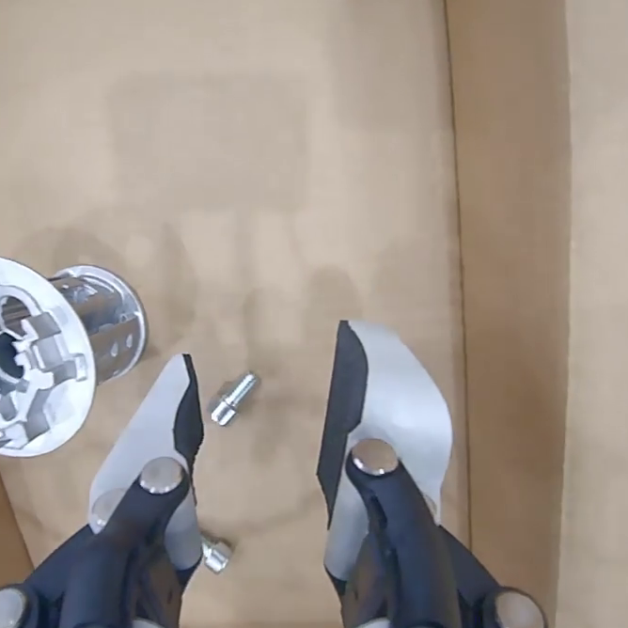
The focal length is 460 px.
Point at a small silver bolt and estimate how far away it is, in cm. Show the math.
Pixel: (233, 391)
Endpoints: (214, 421), (249, 371)
Apparent size = √((249 - 214)² + (421 - 371)²) = 61 px
Real size ≈ 2.2 cm
Depth = focal length · real size / apparent size = 460 · 2.2 / 61 = 16.6 cm
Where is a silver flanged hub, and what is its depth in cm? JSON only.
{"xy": [7, 357], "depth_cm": 12.8}
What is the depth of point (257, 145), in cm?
15.0
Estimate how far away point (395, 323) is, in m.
0.16
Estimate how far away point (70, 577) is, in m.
0.07
